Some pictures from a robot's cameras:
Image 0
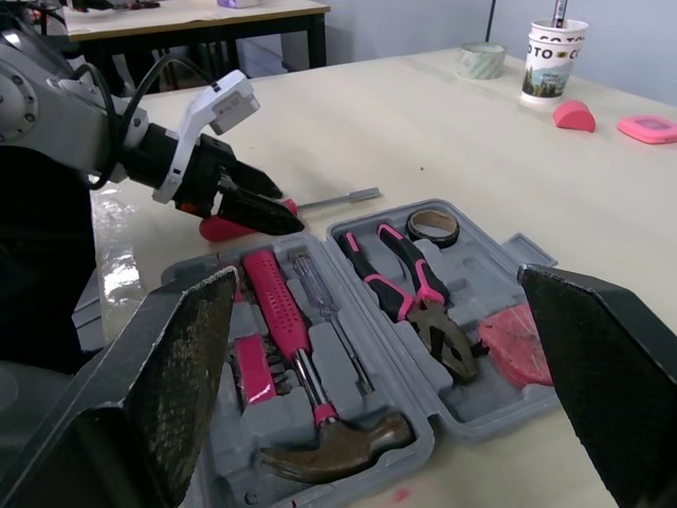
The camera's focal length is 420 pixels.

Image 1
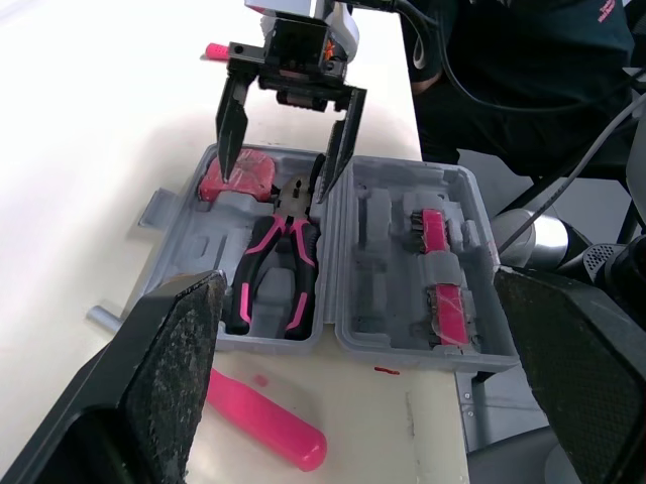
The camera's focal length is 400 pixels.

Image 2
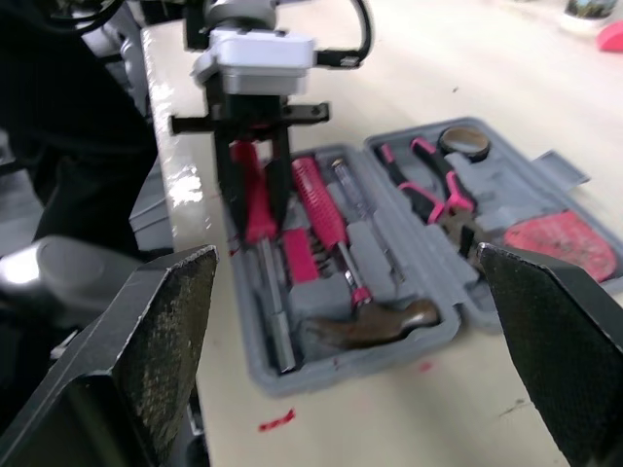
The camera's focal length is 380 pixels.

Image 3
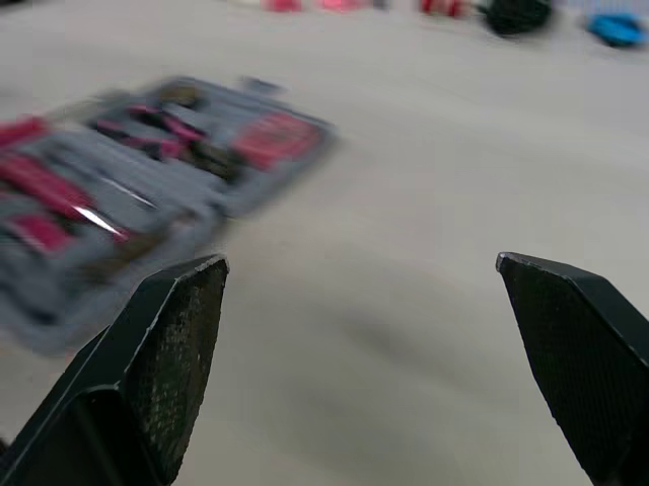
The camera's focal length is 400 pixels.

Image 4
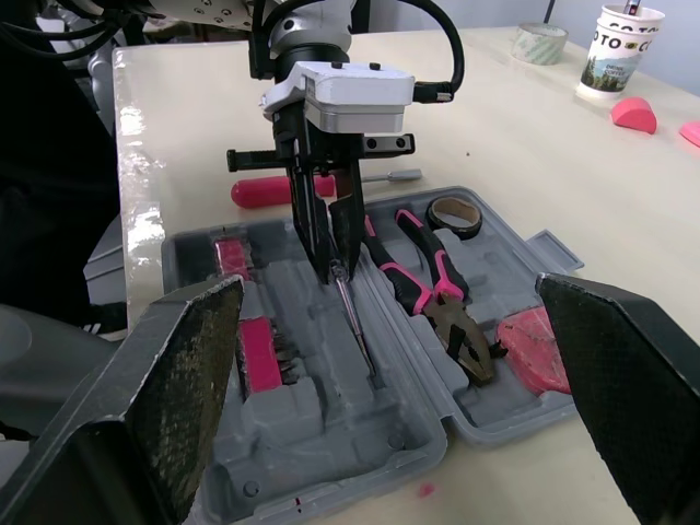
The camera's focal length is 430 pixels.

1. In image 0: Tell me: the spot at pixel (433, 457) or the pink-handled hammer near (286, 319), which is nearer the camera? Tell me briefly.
The spot at pixel (433, 457) is closer.
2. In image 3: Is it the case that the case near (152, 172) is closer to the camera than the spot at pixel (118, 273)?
no
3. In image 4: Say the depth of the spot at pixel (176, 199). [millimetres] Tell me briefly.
Roughly 371 millimetres from the viewpoint.
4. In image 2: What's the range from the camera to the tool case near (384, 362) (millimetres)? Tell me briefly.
Depth: 200 millimetres.
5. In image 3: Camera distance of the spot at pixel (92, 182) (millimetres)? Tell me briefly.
Looks like 280 millimetres.
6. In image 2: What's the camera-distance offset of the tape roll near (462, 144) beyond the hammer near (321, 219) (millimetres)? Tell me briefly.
By about 54 millimetres.
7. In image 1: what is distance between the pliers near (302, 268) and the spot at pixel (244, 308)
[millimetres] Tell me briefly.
Best guess: 46 millimetres.
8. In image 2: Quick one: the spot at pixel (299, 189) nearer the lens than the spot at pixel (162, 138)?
yes
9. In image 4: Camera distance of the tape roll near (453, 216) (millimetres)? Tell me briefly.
Maybe 339 millimetres.
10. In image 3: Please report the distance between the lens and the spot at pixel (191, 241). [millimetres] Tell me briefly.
It's roughly 235 millimetres from the lens.
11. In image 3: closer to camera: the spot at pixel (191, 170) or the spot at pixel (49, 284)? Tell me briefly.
Should be the spot at pixel (49, 284).
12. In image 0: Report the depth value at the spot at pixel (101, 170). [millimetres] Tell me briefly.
It's 301 millimetres away.
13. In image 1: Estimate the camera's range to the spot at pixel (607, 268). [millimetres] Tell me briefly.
Its depth is about 344 millimetres.
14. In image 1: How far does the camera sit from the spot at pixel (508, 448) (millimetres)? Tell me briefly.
The spot at pixel (508, 448) sits about 315 millimetres away.
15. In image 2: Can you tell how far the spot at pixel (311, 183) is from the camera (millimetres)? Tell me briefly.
301 millimetres or so.
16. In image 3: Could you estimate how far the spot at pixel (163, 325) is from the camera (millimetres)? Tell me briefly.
Looks like 65 millimetres.
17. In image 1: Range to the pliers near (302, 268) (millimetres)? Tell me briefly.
Somewhere near 267 millimetres.
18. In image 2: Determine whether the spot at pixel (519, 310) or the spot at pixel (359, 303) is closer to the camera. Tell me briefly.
The spot at pixel (519, 310) is closer.
